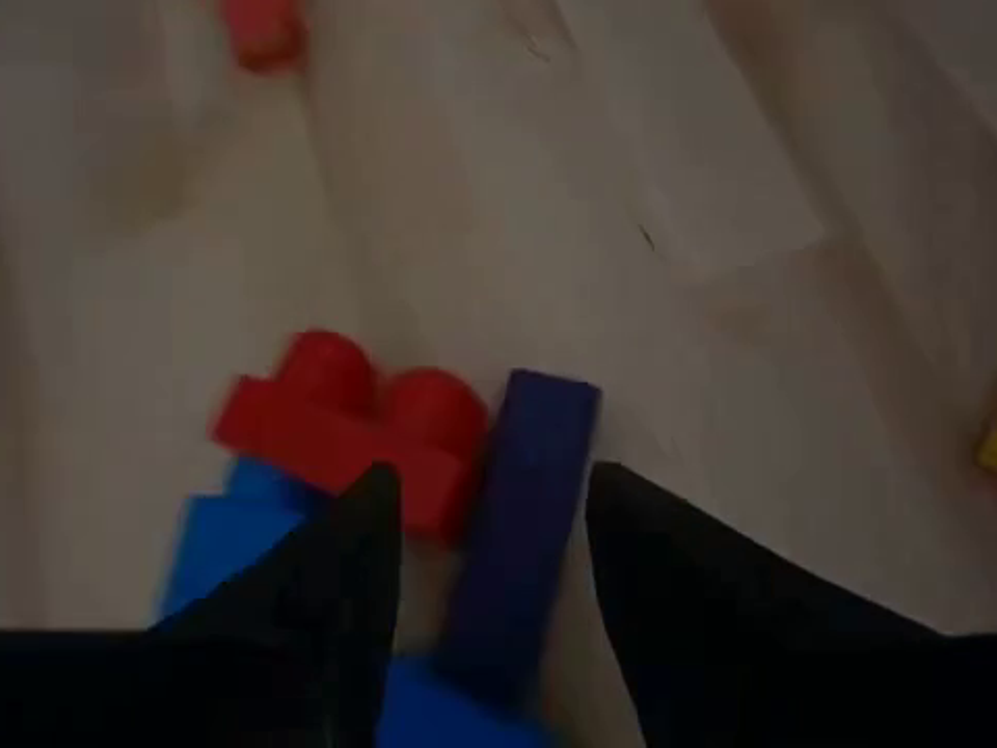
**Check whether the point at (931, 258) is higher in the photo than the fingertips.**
Yes

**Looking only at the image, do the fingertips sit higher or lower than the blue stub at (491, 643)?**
Higher

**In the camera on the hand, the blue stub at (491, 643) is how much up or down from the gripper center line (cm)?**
down 5.6

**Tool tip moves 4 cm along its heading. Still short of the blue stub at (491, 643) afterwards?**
No

